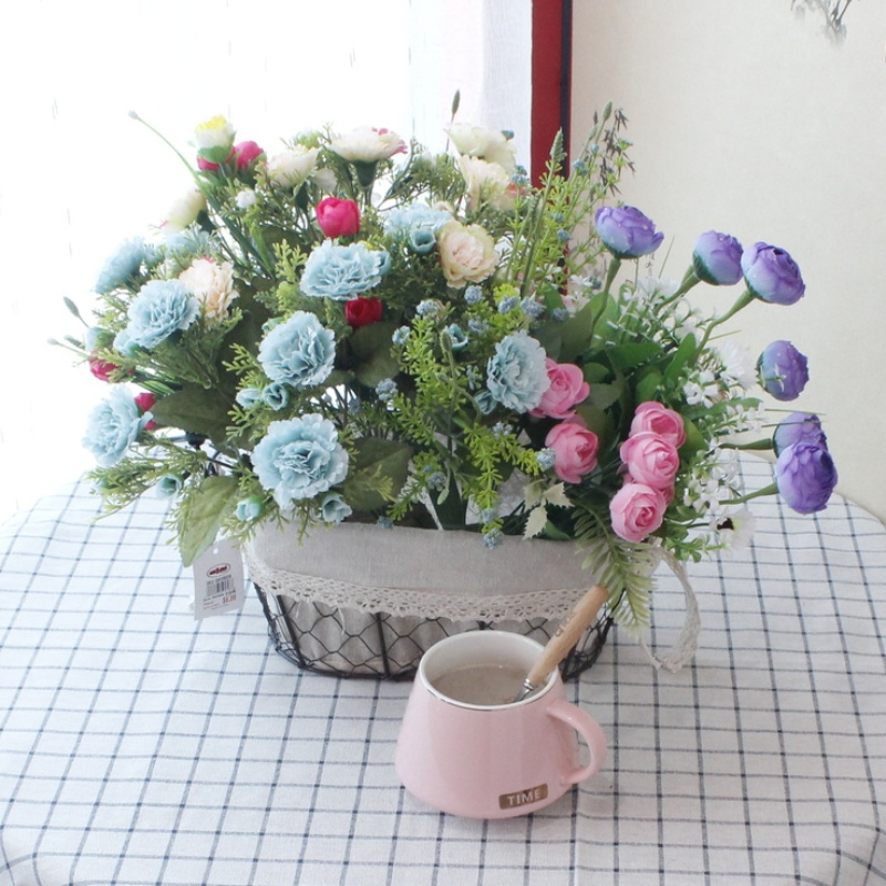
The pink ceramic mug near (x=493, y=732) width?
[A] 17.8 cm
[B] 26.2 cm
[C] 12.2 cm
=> [C]
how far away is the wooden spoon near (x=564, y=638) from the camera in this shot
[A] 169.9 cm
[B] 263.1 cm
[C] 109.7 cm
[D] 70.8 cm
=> [C]
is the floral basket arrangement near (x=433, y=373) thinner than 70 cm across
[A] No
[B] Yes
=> [B]
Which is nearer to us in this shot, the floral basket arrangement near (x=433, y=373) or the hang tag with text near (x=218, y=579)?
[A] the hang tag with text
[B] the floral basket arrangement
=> [B]
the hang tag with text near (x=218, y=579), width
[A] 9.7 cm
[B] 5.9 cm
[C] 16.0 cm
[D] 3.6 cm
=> [D]
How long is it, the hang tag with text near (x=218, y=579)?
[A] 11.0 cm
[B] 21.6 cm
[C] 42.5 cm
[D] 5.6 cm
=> [D]
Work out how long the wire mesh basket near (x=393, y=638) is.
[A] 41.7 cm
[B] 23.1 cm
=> [B]
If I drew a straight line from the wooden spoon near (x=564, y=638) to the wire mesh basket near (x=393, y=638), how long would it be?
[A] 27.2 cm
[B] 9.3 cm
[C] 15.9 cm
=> [C]
